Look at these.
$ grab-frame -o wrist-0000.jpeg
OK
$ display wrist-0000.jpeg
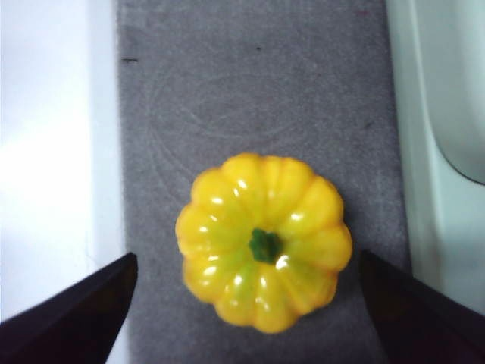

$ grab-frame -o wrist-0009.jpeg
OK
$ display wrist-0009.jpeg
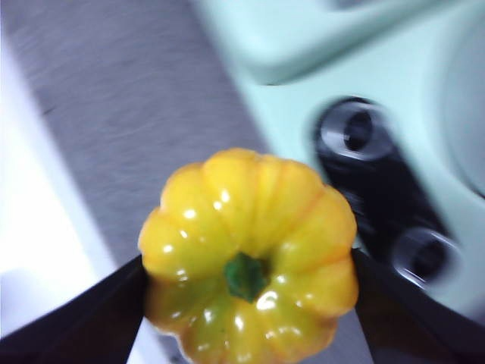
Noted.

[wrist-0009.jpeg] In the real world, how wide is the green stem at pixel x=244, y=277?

1.3 centimetres.

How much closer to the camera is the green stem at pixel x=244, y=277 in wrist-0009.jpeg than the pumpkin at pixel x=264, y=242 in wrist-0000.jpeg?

4.5 centimetres.

